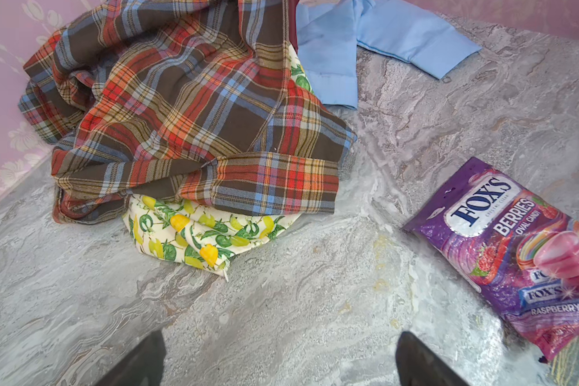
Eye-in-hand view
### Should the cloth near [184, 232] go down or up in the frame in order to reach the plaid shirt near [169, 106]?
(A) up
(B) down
(A)

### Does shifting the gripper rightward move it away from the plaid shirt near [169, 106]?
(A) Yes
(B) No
(A)

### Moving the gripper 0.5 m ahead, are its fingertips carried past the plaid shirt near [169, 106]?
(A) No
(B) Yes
(B)

